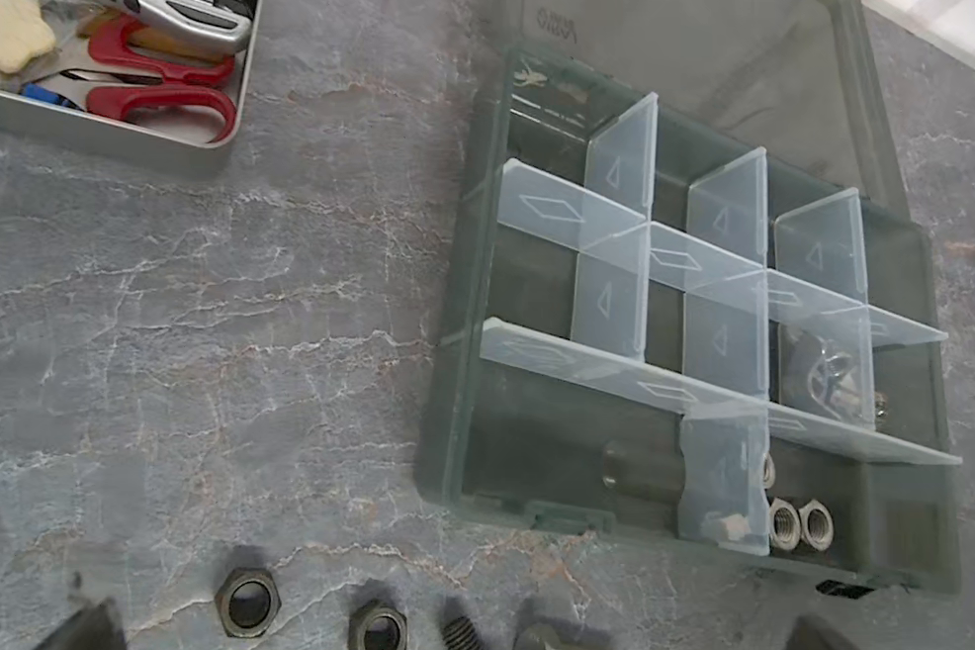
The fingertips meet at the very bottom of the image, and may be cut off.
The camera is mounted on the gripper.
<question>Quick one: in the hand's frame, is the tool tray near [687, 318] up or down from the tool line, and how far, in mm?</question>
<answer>It's 100 mm down.</answer>
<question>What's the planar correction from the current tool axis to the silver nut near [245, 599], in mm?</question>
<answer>Go 73 mm left and 125 mm down.</answer>
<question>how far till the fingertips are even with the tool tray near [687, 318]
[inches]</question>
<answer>9.8 in more.</answer>
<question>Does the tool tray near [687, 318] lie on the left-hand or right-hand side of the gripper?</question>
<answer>That's right.</answer>
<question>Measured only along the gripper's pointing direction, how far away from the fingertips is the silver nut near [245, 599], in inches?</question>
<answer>That'd be 4.1 in.</answer>
